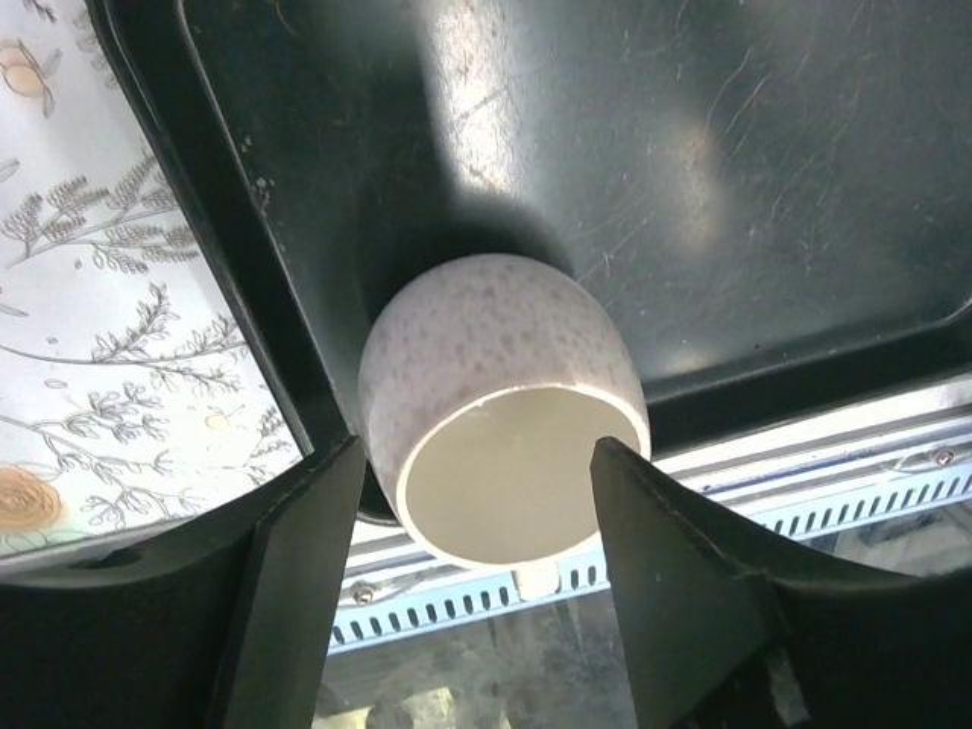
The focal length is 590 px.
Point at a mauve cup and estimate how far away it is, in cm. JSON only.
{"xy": [497, 371], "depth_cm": 15.9}
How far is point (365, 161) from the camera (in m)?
0.200
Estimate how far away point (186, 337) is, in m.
0.223
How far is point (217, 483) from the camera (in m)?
0.265
